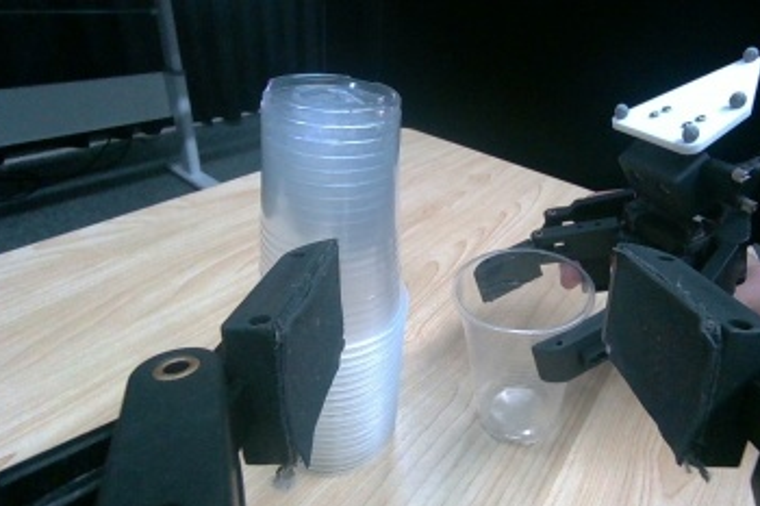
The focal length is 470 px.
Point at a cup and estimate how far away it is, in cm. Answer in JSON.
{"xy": [522, 287], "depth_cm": 27.1}
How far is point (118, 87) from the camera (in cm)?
147.4
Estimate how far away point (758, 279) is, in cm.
24.2
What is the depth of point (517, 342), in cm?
21.7
